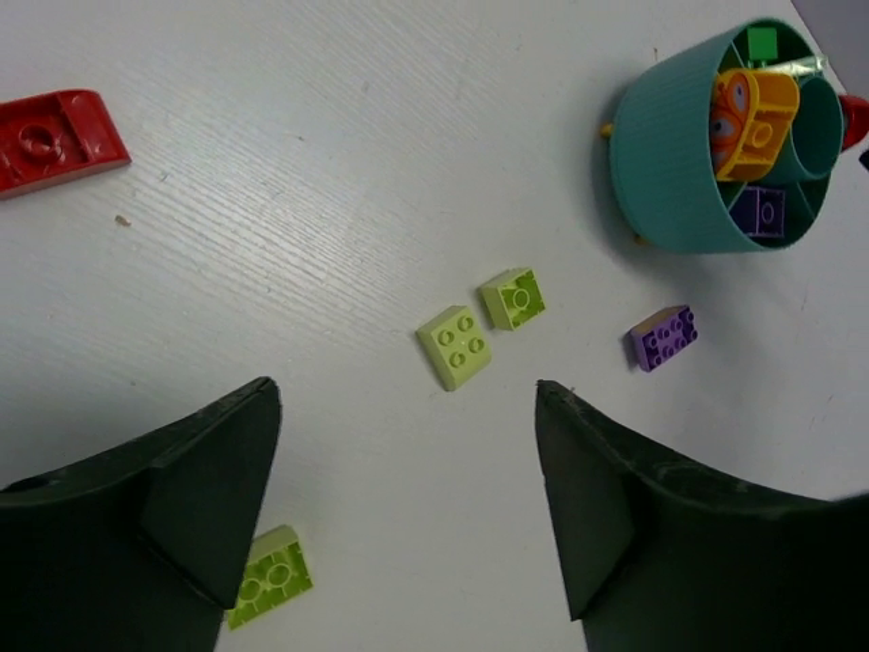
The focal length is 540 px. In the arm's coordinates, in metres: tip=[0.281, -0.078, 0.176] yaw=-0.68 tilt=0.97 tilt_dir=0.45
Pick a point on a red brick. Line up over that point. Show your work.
Red brick: at (54, 136)
Where the gripper would land: (257, 352)
Offset right in the picture ≈ -0.089 m
Offset up in the picture ≈ 0.098 m
Picture right, in the arm's axes = (cos(yaw), sin(yaw)) = (cos(-0.68), sin(-0.68)) = (0.778, -0.629)
Picture up, in the arm's axes = (-sin(yaw), cos(yaw)) = (0.629, 0.778)
Move = offset right × picture right + offset up × picture up = -0.089 × (0.778, -0.629) + 0.098 × (0.629, 0.778) = (-0.008, 0.132) m
Goal = tip + move = (0.281, -0.078) + (-0.008, 0.132) = (0.273, 0.054) m
Distance to move = √((-0.008)² + 0.132²) = 0.132 m
Already lined up (within 0.02 m)? 0.132 ≥ 0.02, so no
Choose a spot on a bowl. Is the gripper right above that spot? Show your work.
Bowl: at (679, 150)
Where the gripper would land: (257, 352)
Offset right in the picture ≈ 0.237 m
Offset up in the picture ≈ 0.122 m
Picture right, in the arm's axes = (cos(yaw), sin(yaw)) = (cos(-0.68), sin(-0.68)) = (0.778, -0.629)
Picture up, in the arm's axes = (-sin(yaw), cos(yaw)) = (0.629, 0.778)
Move = offset right × picture right + offset up × picture up = 0.237 × (0.778, -0.629) + 0.122 × (0.629, 0.778) = (0.261, -0.054) m
Goal = tip + move = (0.281, -0.078) + (0.261, -0.054) = (0.542, -0.132) m
Distance to move = √(0.261² + (-0.054)²) = 0.267 m
Lined up (within 0.02 m)? 0.267 ≥ 0.02, so no
